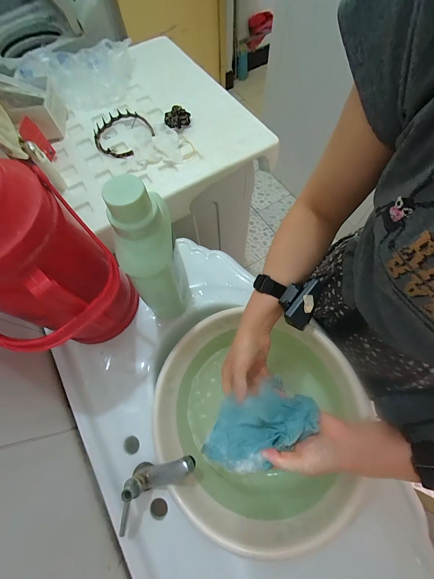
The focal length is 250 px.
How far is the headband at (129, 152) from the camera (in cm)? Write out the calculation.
Endpoints: (100, 152), (141, 115)
True span ≈ 14.0 cm
Span in pixels = sqrt((141 - 100)^2 + (152 - 115)^2) = 55 px
Depth = focal length * true span / span in pixels = 250 * 14.0 / 55 = 63.6 cm
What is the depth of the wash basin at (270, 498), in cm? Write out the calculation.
Endpoints: (240, 306), (240, 554)
True span ≈ 43.0 cm
Span in pixels = 554 - 306 = 248 px
Depth = focal length * true span / span in pixels = 250 * 43.0 / 248 = 43.3 cm
